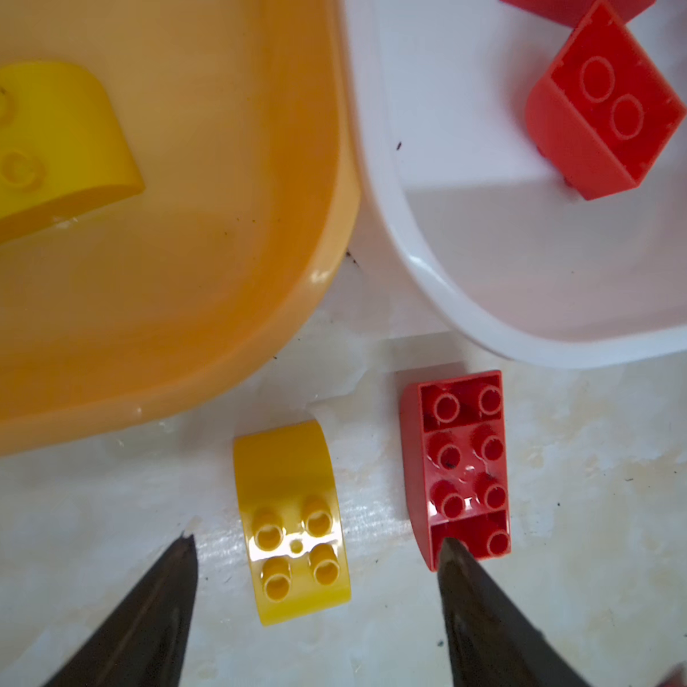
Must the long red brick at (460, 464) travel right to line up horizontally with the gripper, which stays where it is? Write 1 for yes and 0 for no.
0
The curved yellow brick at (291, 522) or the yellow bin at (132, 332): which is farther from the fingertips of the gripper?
The yellow bin
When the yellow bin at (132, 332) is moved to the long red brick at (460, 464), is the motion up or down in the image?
Down
